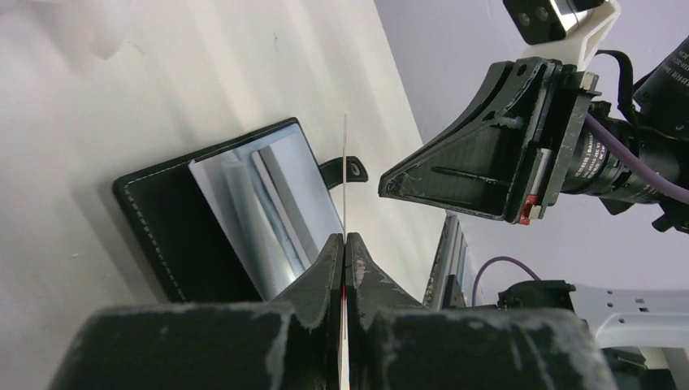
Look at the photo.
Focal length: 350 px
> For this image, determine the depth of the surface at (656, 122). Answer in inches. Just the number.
8.6
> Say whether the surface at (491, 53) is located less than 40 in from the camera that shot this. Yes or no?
Yes
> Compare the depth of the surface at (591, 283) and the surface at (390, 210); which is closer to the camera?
surface at (390, 210)
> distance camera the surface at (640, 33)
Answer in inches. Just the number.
20.8
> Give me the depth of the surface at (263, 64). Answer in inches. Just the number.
9.7
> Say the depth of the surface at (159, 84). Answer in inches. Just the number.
6.5
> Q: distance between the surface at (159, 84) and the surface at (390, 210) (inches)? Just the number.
11.0
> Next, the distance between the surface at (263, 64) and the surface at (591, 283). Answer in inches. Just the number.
30.1
